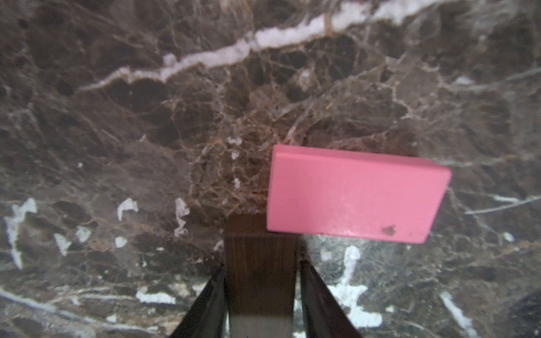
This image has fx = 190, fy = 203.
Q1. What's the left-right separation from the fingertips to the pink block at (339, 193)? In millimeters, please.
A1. Right: 26 mm

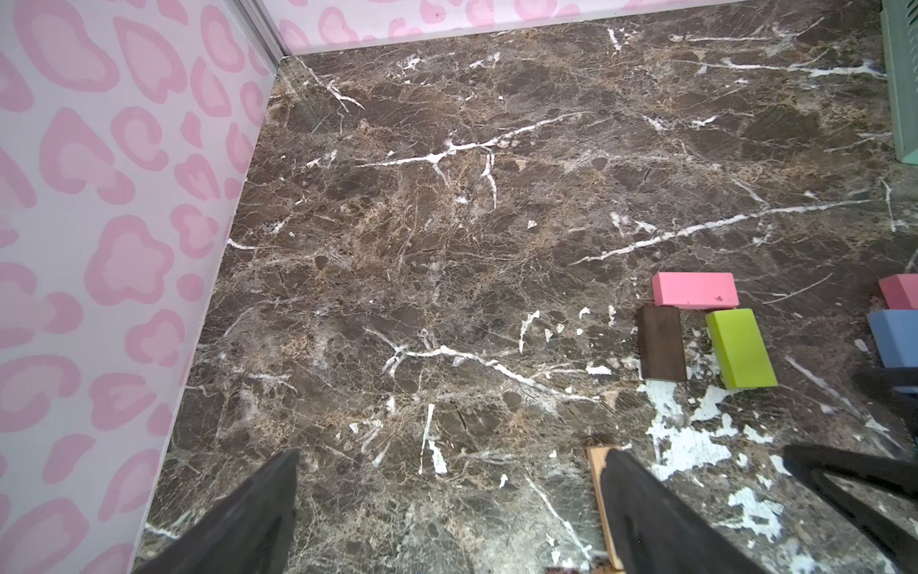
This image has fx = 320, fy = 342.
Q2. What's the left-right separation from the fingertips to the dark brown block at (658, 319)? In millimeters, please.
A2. Right: 183 mm

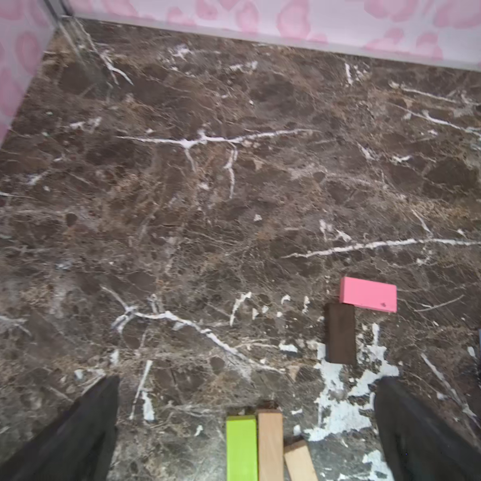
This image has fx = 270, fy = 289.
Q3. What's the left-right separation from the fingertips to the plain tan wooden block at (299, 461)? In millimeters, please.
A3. Right: 51 mm

